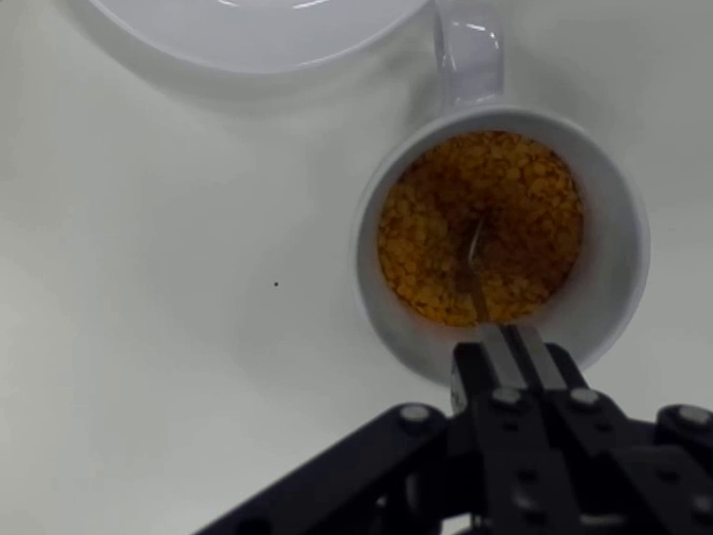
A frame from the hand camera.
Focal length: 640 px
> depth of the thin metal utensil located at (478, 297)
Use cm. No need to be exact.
23
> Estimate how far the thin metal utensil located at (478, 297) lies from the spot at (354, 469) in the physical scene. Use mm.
140
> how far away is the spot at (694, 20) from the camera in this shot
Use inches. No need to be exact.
10
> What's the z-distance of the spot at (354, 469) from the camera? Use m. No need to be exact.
0.10
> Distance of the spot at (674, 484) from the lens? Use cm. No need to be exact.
9
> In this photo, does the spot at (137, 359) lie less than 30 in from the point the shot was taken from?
yes
